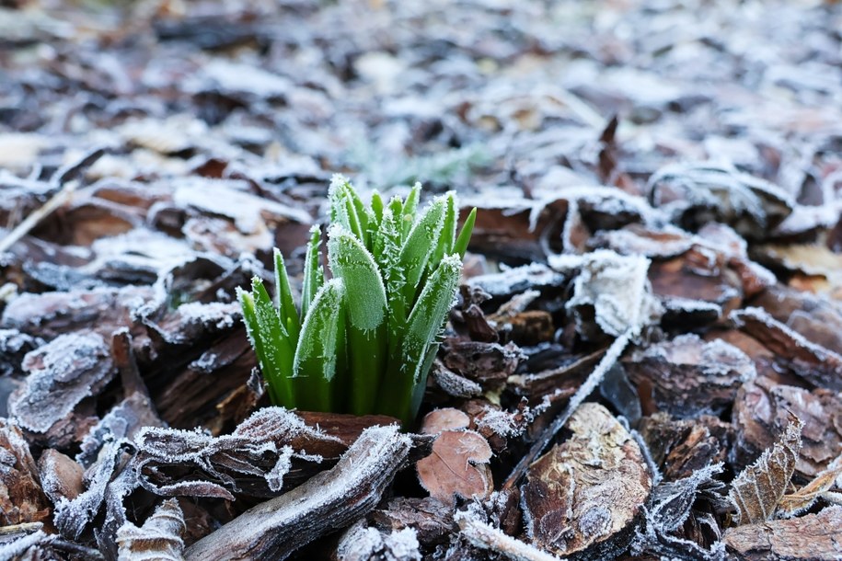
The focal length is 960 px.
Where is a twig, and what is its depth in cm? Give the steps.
Location: (570, 408)
Endpoints: (504, 489), (629, 329)
Apparent size = √((629 - 504)² + (489 - 329)²) = 203 px
Physical size ≈ 7.3 cm
Distance = focal length × physical size / apparent size = 960 × 7.3 / 203 = 34.5 cm
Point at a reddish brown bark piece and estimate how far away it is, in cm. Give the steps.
Location: (587, 487)
Endpoints: (558, 554), (617, 421)
Apparent size = √((617 - 558)² + (554 - 421)²) = 145 px
Physical size ≈ 4.6 cm
Distance = focal length × physical size / apparent size = 960 × 4.6 / 145 = 30.5 cm
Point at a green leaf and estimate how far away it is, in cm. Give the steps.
Location: (361, 314)
Endpoints: (346, 230), (372, 412)
Apparent size = √((372 - 346)² + (412 - 230)²) = 184 px
Physical size ≈ 5.7 cm
Distance = focal length × physical size / apparent size = 960 × 5.7 / 184 = 29.7 cm
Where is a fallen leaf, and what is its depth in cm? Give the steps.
Location: (767, 477)
Endpoints: (737, 524), (801, 422)
Apparent size = √((801 - 737)² + (524 - 422)²) = 120 px
Physical size ≈ 3.8 cm
Distance = focal length × physical size / apparent size = 960 × 3.8 / 120 = 30.4 cm
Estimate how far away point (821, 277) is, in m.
0.44
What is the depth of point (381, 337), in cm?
30.6
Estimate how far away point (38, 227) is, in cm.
46.5
